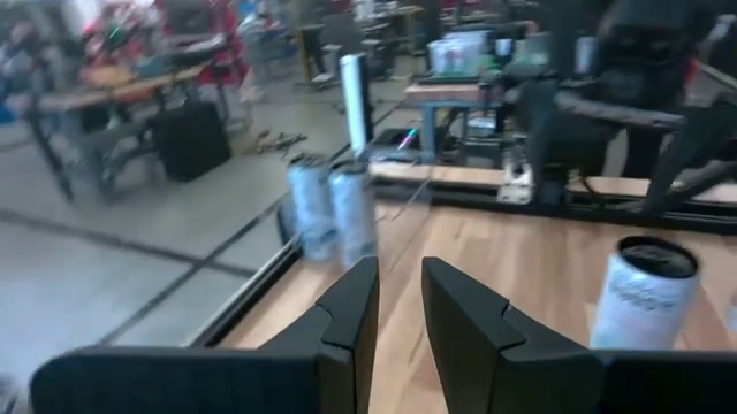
What's the extra depth of the surface at column 127, row 35 beyond the surface at column 690, row 77?
about 3.25 m
The surface at column 81, row 319 and the surface at column 450, row 278: distance?
about 2.37 m
Range to the surface at column 47, row 151?
about 3.15 m
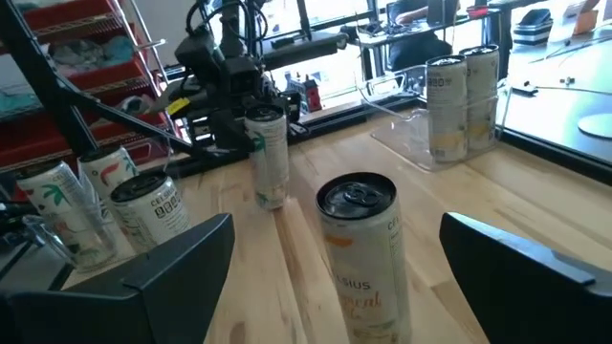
What's the extra depth of the surface at column 355, row 152 beyond the surface at column 385, row 275?
about 0.41 m
The surface at column 212, row 281 and the surface at column 222, row 137: distance?
about 0.38 m
Range to the surface at column 222, row 137?
about 0.45 m
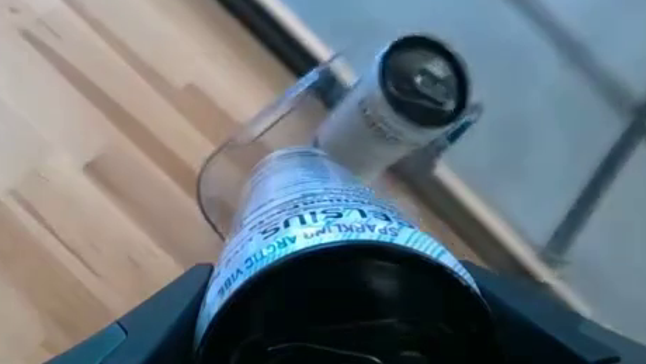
What's the extra depth of the surface at column 496, row 44 beyond the surface at column 193, row 288?
about 1.52 m
The surface at column 181, row 142 and the surface at column 90, row 271: distance?
about 0.12 m
Range to the surface at column 181, row 142?
about 0.36 m
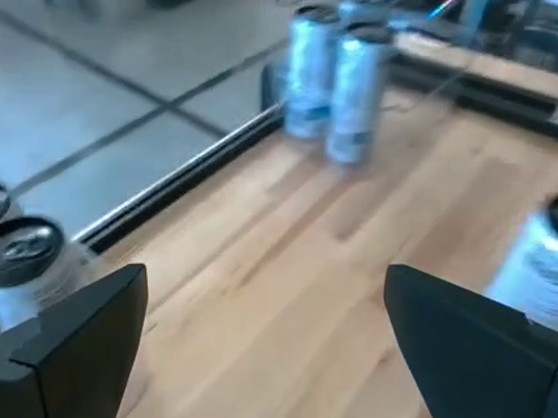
What's the extra depth of the surface at column 46, row 69 beyond the surface at column 539, row 363?
about 2.45 m
The surface at column 252, row 197 and the surface at column 285, row 139: distance?
about 0.12 m
Range to the surface at column 387, row 160?
about 0.55 m
